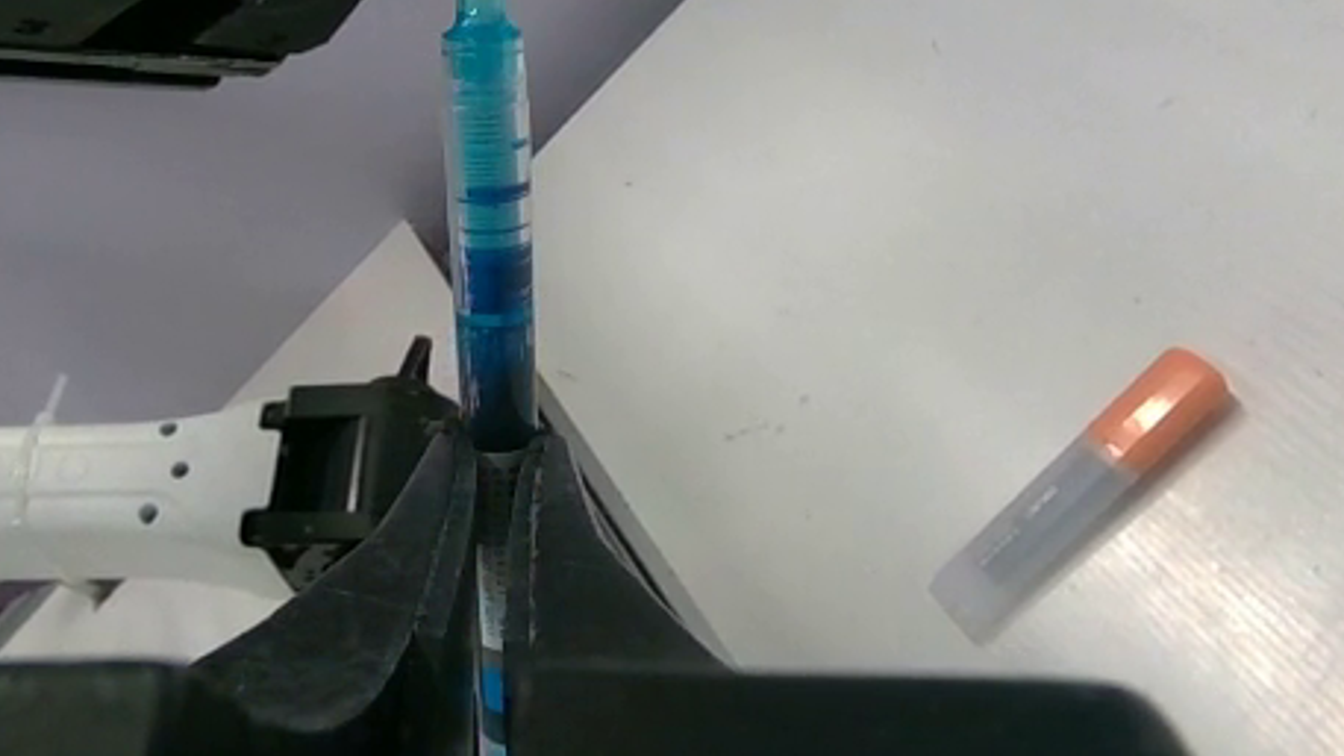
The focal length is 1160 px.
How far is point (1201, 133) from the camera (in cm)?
42.7
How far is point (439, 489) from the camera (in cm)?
12.0
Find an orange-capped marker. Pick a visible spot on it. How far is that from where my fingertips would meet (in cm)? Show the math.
Where the fingertips would meet: at (503, 467), depth ≈ 14.9 cm
Orange-capped marker: at (1174, 401), depth ≈ 36.8 cm
Ahead = object depth − fingertip depth = 36.8 − 14.9 = 21.9 cm
Right of the fingertips ≈ 20.7 cm
Down from the fingertips ≈ 0.8 cm
Total distance = √(ahead² + right² + down²) = √(21.9² + 20.7² + 0.8²) = 30.1 cm
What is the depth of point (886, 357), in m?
0.466
